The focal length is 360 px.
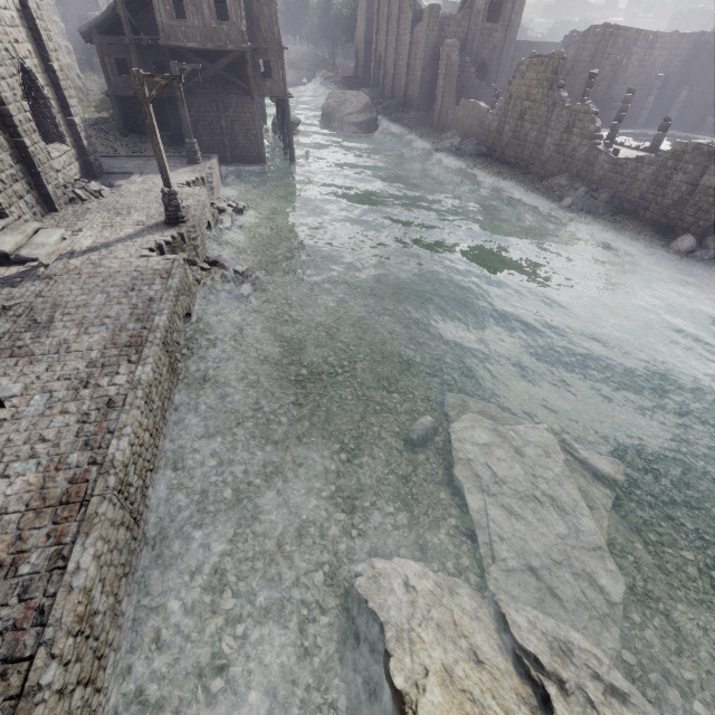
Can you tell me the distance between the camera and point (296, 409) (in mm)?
9766

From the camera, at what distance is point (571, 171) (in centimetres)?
2438

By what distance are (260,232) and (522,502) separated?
16.9 m

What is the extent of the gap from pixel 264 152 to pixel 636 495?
98.5ft

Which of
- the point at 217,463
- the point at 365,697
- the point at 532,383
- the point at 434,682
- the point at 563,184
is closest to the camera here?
the point at 434,682

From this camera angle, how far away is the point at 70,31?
5784 cm

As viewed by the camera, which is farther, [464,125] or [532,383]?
[464,125]

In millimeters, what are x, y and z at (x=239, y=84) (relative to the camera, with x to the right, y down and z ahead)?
(-7933, -18385, 24062)

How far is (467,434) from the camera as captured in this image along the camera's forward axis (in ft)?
30.1

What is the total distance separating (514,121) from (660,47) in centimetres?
1653

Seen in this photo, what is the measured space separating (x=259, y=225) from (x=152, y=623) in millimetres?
17931

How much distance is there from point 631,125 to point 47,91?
46.3 meters

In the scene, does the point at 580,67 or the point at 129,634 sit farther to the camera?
the point at 580,67

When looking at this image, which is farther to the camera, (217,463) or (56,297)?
(56,297)

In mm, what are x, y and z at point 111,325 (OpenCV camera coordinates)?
(-6309, -815, 9156)

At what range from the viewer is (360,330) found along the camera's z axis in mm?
12953

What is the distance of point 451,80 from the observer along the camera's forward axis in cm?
3544

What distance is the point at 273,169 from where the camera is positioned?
28.5 meters

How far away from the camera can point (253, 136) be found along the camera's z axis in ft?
86.8

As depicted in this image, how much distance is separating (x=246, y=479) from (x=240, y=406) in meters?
2.25

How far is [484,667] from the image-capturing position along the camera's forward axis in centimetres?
519

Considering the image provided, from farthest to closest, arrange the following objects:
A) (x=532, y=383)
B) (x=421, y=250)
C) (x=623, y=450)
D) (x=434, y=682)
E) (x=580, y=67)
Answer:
(x=580, y=67)
(x=421, y=250)
(x=532, y=383)
(x=623, y=450)
(x=434, y=682)

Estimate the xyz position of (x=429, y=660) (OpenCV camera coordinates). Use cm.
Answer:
(103, 434, 512)
